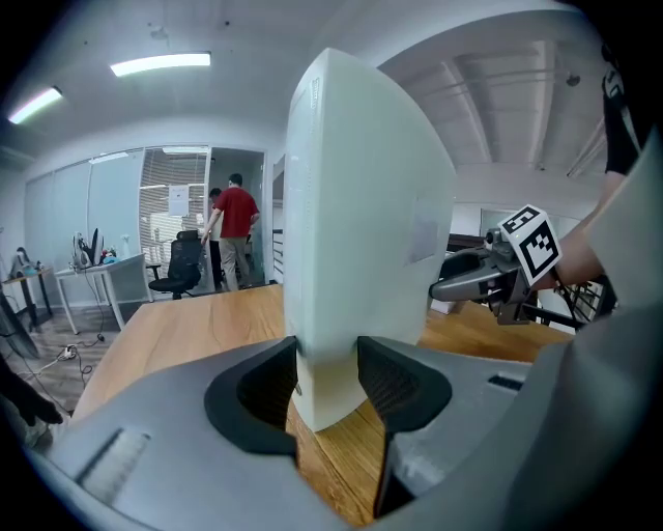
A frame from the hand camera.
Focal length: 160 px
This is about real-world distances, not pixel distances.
What's the as-the-crow-flies distance from the point at (232, 196) to the point at (217, 287)? 1.67 metres
What's the camera's distance to the point at (254, 211)? 2.05 metres
Tell me if the point at (236, 218) is farther away than the point at (436, 308). Yes
Is the point at (268, 135) nearer to the camera than the point at (232, 196), or the other way round? The point at (232, 196)
what is distance of the point at (226, 138) to the camera 1.86 metres
Tell me how far into the scene the point at (217, 287) sits, measured from the camera. 2.46 metres
The point at (254, 211) and the point at (226, 138): distance? 1.43 metres
How much distance lies between the point at (268, 135) and the point at (436, 308), point to point? 3.31 metres
